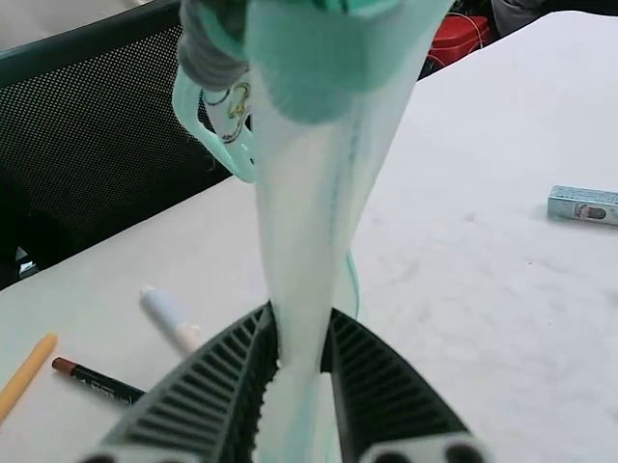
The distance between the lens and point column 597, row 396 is 195 millimetres.
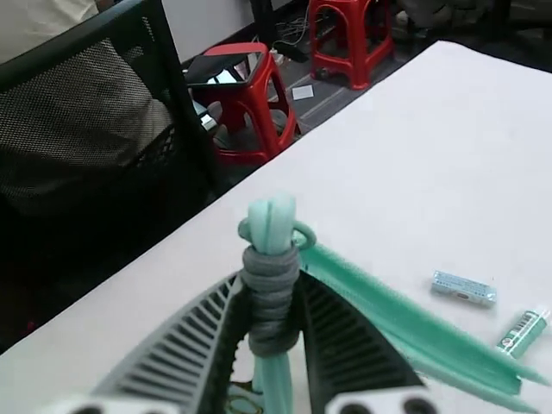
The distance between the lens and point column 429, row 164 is 490 millimetres.
